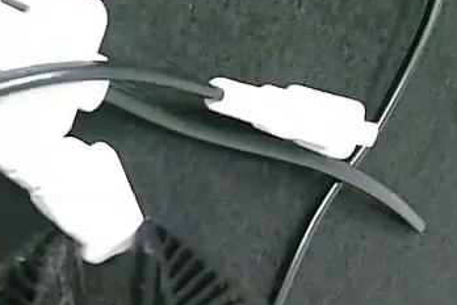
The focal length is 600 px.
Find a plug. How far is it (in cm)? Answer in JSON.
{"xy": [327, 122], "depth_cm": 14.1}
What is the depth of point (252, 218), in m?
0.160
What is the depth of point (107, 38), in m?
0.129
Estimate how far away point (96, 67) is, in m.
0.109
